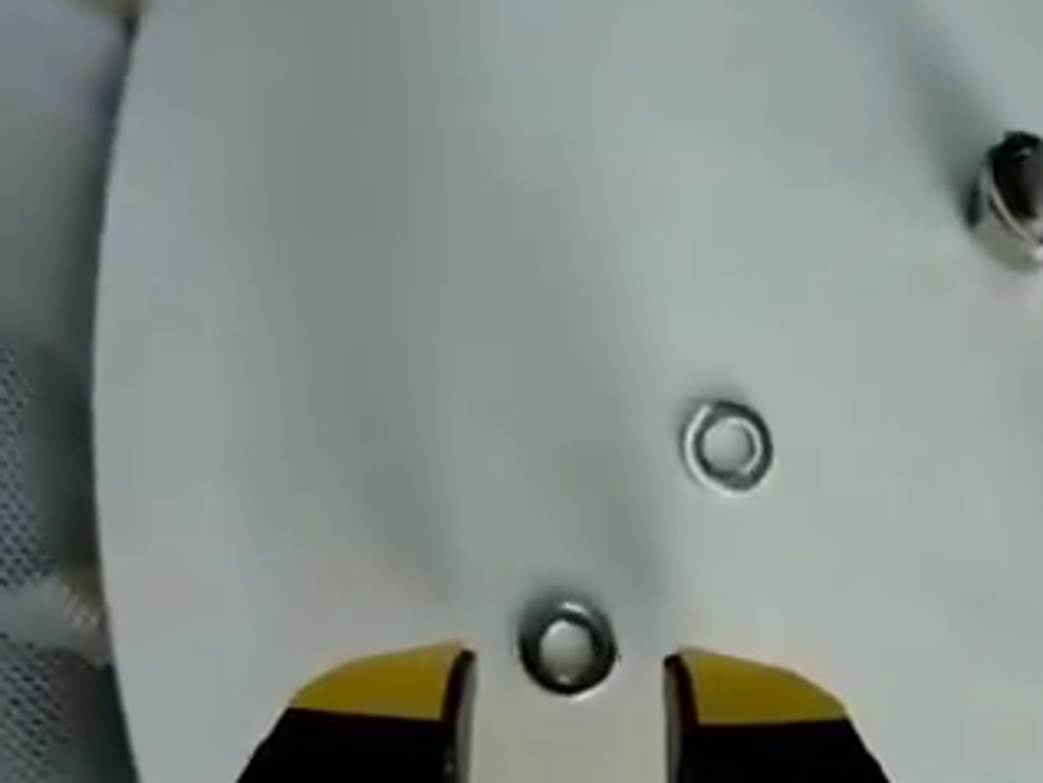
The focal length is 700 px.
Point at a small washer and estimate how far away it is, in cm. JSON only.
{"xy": [728, 452], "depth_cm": 14.0}
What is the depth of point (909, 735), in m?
0.117
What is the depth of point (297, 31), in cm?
18.7
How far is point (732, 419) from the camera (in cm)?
14.2
